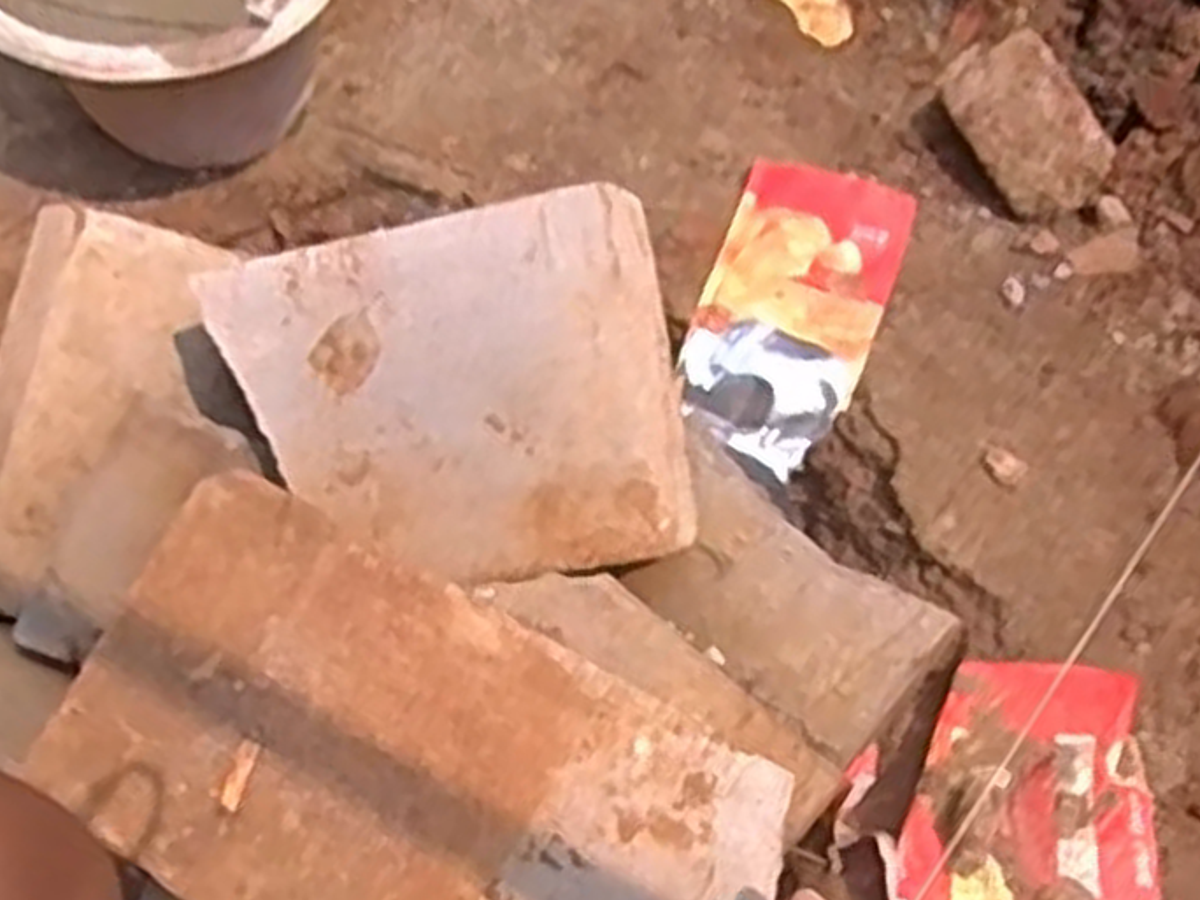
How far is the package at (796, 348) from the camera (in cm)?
90.4
